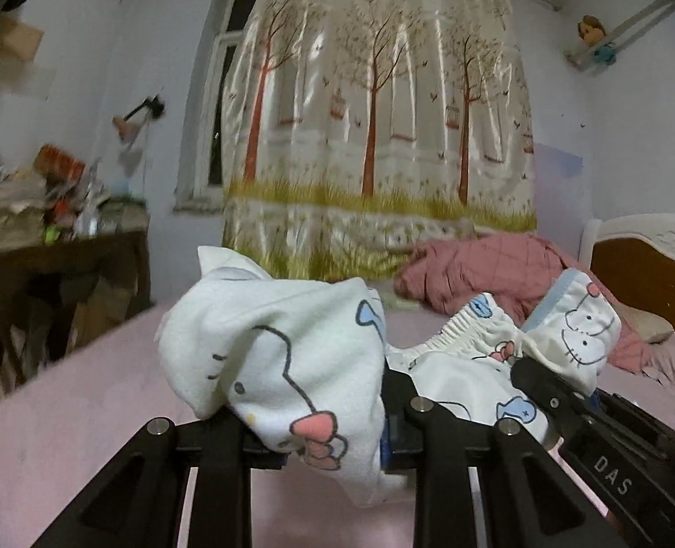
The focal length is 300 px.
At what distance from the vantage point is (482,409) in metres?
0.12

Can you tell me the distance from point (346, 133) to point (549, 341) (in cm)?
121.0

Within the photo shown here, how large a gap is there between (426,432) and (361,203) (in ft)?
3.93

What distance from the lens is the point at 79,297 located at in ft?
2.99

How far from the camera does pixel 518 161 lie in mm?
1173

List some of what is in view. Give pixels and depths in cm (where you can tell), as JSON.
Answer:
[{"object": "cluttered desk", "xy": [61, 258]}, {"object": "elastic waistband", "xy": [466, 330], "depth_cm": 17.0}, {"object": "tree-print curtain", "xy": [379, 142], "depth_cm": 118.1}, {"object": "headboard", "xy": [658, 258]}, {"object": "pink bed sheet", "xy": [66, 431]}]

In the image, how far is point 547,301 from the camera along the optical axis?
0.528 ft

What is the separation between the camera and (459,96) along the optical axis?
41.32 inches

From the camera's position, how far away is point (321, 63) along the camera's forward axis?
1.02 meters

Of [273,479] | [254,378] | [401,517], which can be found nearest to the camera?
[254,378]

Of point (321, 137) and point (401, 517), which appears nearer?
point (401, 517)

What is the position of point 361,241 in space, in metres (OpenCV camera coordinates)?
(0.099, -0.134, 1.238)

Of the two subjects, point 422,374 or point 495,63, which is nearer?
point 422,374

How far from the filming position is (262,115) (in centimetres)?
105.7

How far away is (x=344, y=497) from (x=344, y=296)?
0.36m

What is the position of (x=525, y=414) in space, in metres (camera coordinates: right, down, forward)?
(0.094, 0.070, 0.113)

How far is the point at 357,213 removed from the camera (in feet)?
4.00

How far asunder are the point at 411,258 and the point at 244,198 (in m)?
0.70
